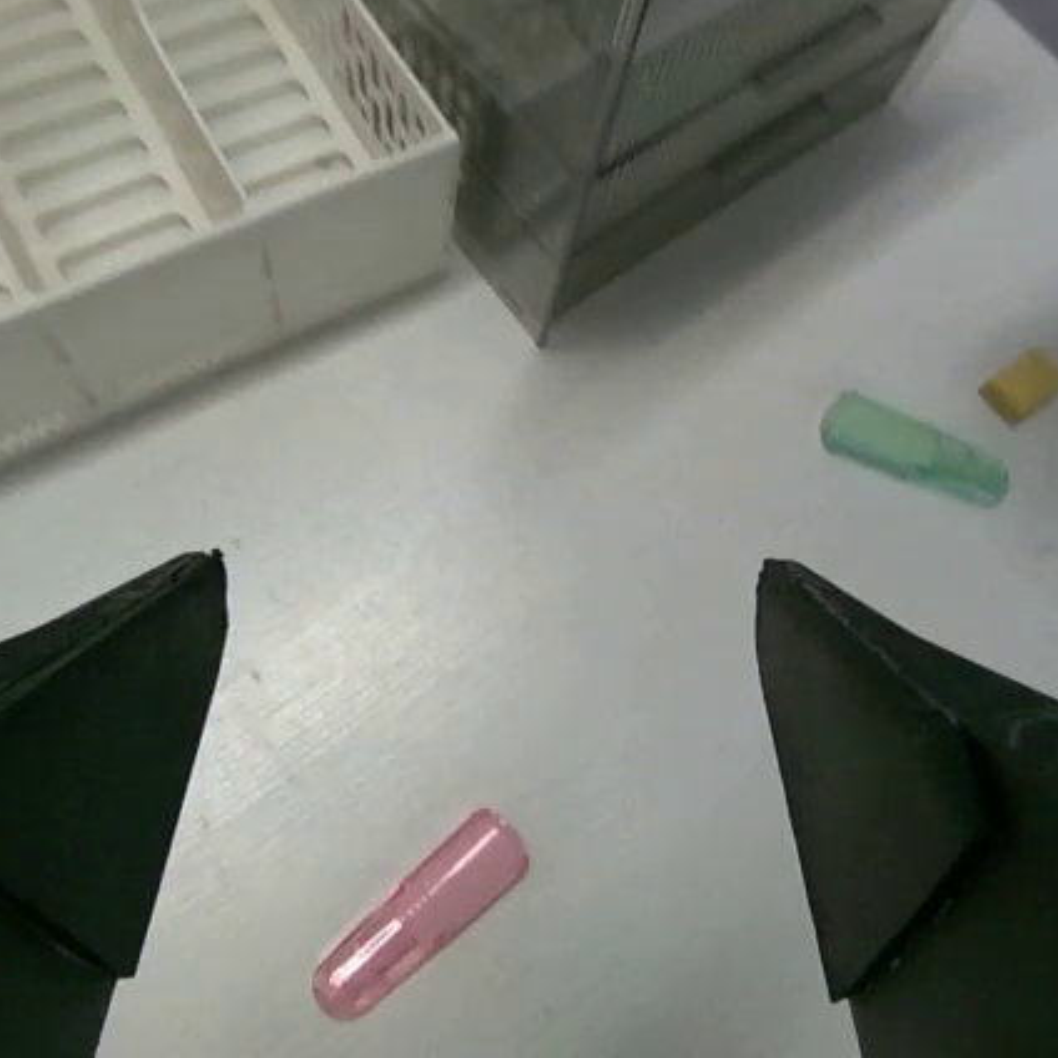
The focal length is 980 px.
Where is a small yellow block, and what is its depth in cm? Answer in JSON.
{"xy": [1024, 385], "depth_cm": 44.9}
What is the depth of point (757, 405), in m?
0.44
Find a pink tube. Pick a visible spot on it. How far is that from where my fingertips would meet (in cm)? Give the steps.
Where the fingertips would meet: at (484, 579), depth ~ 14.9 cm
Pink tube: at (480, 859), depth ~ 34.7 cm
Forward = object depth - fingertip depth = 34.7 - 14.9 = 19.8 cm
Right of the fingertips ~ -0.9 cm
Down from the fingertips ~ 12.2 cm
Straight-line distance = sqrt(forward**2 + right**2 + down**2) = sqrt(19.8**2 + (-0.9)**2 + 12.2**2) = 23.3 cm
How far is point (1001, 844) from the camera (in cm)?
7.2
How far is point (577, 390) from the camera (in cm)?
43.2
